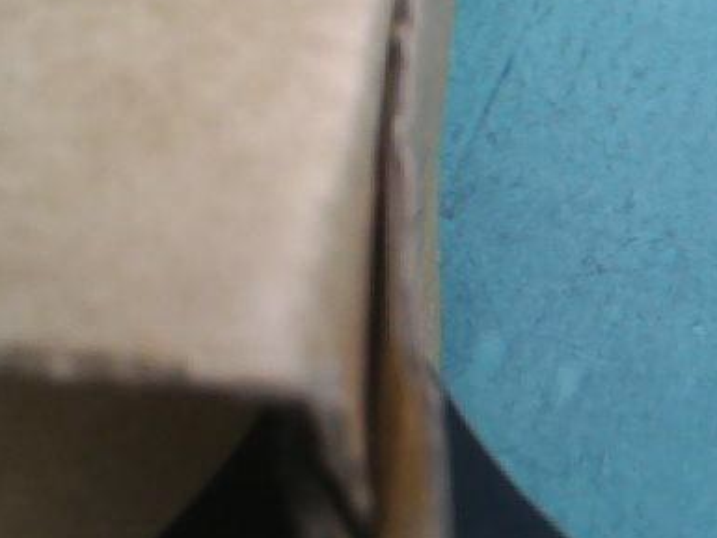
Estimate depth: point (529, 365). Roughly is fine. 24 cm
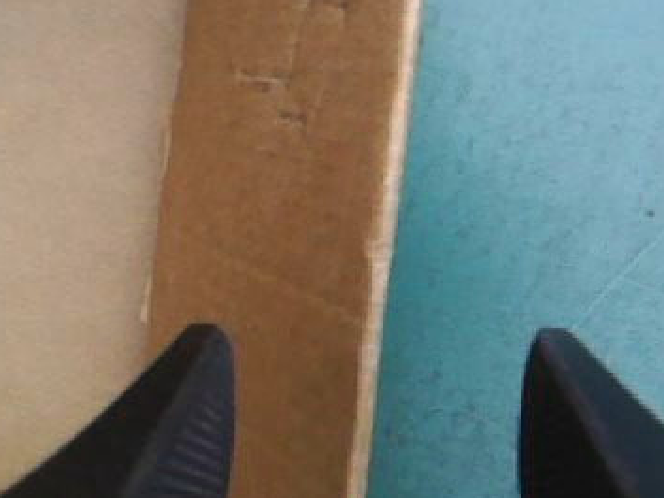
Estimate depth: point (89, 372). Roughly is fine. 27 cm
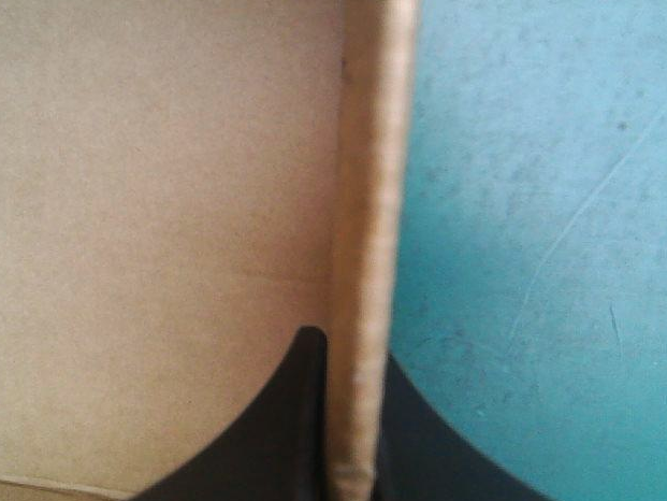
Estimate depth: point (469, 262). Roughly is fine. 15 cm
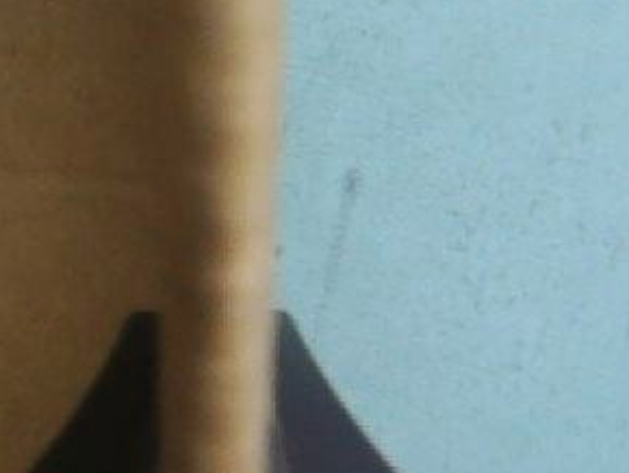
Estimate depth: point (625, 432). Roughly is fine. 40 cm
